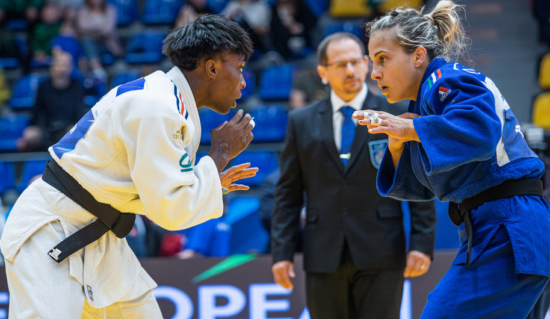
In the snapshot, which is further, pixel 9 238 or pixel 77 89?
pixel 77 89

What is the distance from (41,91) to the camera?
16888mm

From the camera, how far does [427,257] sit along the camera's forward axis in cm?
713

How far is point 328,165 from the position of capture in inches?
288

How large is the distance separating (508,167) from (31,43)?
16.3 m

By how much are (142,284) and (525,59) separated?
14770 millimetres

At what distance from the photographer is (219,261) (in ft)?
31.0

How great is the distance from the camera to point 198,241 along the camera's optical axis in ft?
38.7

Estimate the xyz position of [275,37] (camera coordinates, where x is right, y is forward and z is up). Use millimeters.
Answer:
(5, 18468, 1887)

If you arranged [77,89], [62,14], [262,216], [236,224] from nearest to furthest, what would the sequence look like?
[262,216] < [236,224] < [77,89] < [62,14]

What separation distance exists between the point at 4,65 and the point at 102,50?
1.71 meters

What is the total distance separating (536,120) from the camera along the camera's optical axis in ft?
56.3

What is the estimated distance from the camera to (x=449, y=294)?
4833 mm

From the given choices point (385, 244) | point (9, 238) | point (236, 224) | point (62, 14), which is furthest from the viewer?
point (62, 14)

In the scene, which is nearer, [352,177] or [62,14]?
[352,177]

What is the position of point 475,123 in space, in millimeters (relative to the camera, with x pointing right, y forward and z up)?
(751, 4485, 136)

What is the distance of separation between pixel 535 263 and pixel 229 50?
169 centimetres

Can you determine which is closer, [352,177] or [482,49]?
[352,177]

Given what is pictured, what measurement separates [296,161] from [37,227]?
114 inches

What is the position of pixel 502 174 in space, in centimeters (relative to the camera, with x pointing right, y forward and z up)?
(91, 481, -6)

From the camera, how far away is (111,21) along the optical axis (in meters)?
19.7

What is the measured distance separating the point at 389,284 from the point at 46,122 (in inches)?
421

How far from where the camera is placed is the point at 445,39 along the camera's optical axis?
18.1 ft
